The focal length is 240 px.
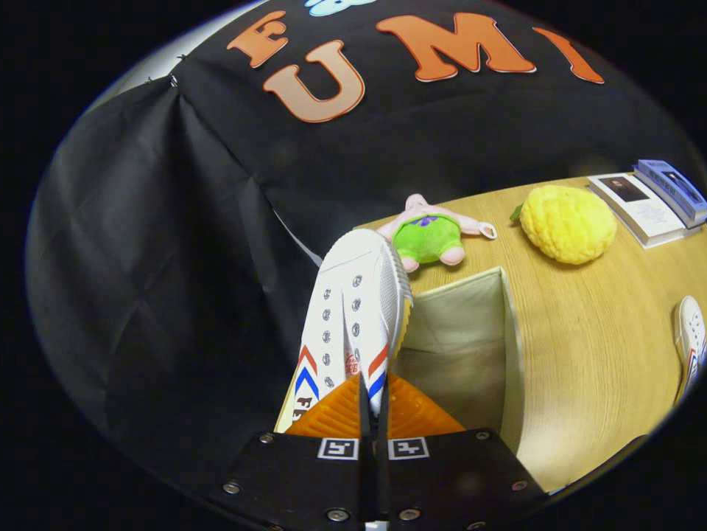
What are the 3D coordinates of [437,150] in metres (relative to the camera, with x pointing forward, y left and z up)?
(0.593, -0.231, 0.382)

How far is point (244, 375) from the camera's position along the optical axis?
71.9cm

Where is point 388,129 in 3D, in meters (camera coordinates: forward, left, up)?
(0.589, -0.090, 0.452)

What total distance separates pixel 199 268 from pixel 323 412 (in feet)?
2.54

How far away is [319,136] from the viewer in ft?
2.18

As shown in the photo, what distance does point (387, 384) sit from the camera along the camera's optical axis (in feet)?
0.37

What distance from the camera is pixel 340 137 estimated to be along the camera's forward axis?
65.2 centimetres

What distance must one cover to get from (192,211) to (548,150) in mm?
1129

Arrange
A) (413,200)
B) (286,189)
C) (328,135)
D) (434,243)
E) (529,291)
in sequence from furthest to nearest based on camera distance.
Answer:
(286,189) > (328,135) > (413,200) > (434,243) > (529,291)

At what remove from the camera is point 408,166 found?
66.5cm

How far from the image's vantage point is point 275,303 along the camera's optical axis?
0.93m

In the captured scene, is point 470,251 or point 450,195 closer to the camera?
point 470,251

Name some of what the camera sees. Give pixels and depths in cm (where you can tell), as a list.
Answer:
- yellow bumpy plush fruit (567,223): 25.2 cm
- wooden table (596,346)
- open beige storage box (468,324): 25.1 cm
- white canvas shoe (353,310): 14.7 cm

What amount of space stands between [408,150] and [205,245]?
73.5 cm

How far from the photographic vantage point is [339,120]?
23.91 inches

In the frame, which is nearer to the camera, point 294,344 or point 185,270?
point 185,270

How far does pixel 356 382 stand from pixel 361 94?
29.43 inches

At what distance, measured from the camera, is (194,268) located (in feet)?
2.18
